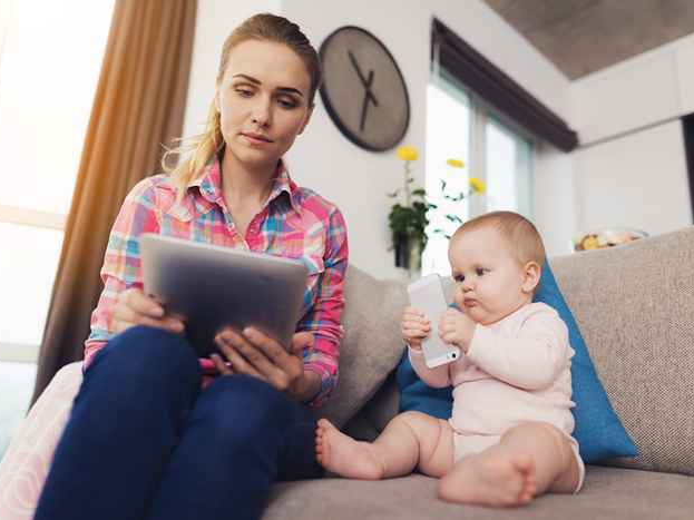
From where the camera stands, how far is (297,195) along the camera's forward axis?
3.70 ft

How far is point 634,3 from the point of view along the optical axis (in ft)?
10.1

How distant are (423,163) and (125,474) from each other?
7.27ft

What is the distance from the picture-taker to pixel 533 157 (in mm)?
3958

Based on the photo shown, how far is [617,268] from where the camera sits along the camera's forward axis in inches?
42.1

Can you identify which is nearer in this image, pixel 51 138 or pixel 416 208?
pixel 51 138

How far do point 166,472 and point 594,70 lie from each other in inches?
164

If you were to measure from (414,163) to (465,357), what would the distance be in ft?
5.53

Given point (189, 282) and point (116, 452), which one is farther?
point (189, 282)

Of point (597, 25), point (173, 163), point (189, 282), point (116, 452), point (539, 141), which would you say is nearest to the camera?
point (116, 452)

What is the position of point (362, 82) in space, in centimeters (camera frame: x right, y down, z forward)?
(7, -78, 230)

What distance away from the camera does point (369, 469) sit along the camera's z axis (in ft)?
2.64

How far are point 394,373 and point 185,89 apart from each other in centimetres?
144

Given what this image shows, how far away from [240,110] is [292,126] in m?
0.10

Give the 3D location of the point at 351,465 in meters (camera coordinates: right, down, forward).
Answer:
(0.01, 0.32, 0.81)

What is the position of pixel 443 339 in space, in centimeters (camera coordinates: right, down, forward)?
(16, 13, 87)

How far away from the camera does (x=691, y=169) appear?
325 cm

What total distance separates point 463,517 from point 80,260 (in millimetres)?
1527

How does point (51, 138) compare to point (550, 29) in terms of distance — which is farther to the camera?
point (550, 29)

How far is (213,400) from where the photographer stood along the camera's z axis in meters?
0.65

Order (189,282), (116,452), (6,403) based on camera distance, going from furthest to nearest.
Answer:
(6,403) → (189,282) → (116,452)

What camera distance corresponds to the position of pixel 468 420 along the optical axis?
874 mm

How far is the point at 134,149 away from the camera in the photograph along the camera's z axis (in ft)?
6.10
